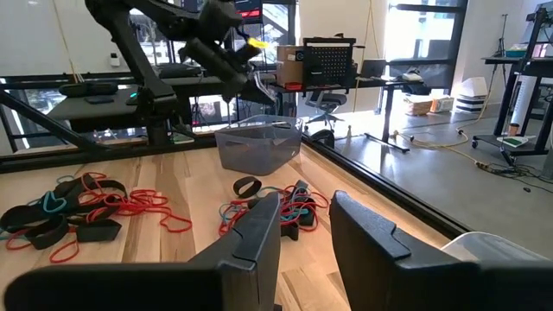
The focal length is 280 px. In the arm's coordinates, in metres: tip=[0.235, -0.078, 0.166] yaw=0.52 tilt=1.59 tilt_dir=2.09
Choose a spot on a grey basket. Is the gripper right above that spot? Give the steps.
Grey basket: at (257, 142)
Where the gripper would land: below the image
Error right in the image ≈ -0.057 m
Error up in the image ≈ 0.426 m
Image right, in the arm's axes = (cos(yaw), sin(yaw)) = (cos(0.52), sin(0.52)) = (0.868, 0.497)
Image up, in the arm's axes = (-sin(yaw), cos(yaw)) = (-0.497, 0.868)
Move = error right * image right + error up * image up = -0.057 * (0.868, 0.497) + 0.426 * (-0.497, 0.868) = (-0.261, 0.341) m
New position = tip + move = (0.235, -0.078) + (-0.261, 0.341) = (-0.026, 0.263) m
Distance to move = sqrt((-0.261)^2 + 0.341^2) = 0.429 m
Lined up (within 0.02 m)? 0.429 >= 0.02, so no
